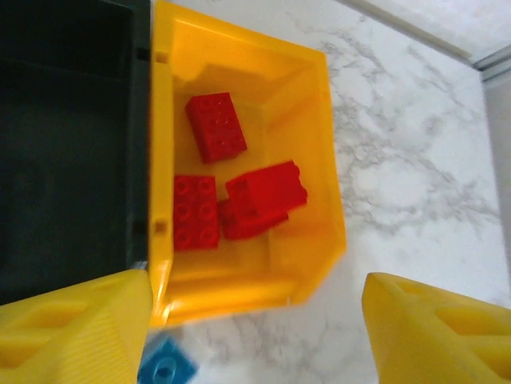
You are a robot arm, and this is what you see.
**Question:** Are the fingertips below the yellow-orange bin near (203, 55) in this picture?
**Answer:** yes

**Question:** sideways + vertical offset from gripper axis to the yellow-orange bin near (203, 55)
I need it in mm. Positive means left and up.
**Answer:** [+37, +49]

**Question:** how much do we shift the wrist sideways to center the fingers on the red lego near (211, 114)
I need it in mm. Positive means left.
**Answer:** +36

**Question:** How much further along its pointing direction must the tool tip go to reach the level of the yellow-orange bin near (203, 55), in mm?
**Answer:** 151

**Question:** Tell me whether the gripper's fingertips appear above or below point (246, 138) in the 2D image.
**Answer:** below

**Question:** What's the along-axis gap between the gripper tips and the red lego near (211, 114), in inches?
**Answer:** 6.5

